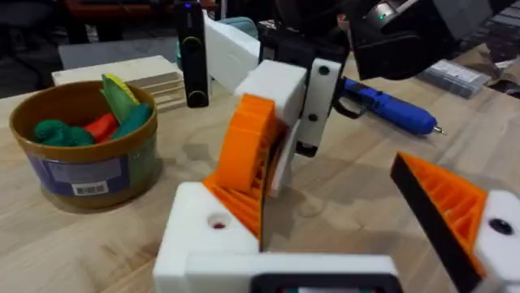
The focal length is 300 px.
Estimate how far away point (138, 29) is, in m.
1.486
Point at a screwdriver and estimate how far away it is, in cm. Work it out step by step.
Location: (409, 116)
Edge pixels: (388, 120), (399, 99)
Apparent span = √((399 - 388)² + (120 - 99)²) = 24 px
True span ≈ 4.3 cm
Depth = focal length · true span / apparent span = 300 · 4.3 / 24 = 53.8 cm
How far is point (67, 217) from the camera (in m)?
0.323
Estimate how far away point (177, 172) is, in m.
0.397
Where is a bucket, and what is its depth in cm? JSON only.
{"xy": [94, 175], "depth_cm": 29.3}
